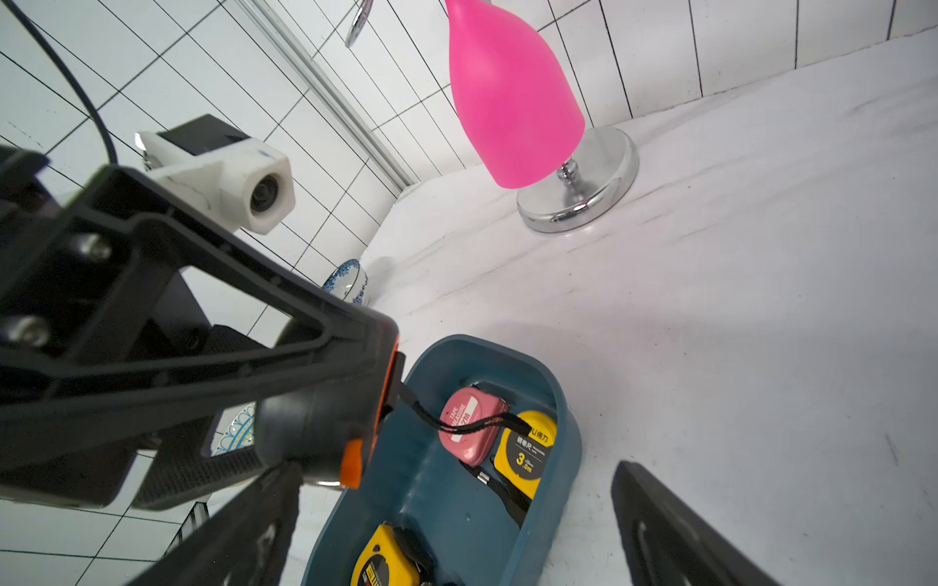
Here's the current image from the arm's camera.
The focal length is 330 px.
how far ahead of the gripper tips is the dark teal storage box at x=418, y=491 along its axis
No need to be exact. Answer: 14 centimetres
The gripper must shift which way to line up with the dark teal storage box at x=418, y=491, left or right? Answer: left
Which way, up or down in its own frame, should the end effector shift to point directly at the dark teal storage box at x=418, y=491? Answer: down
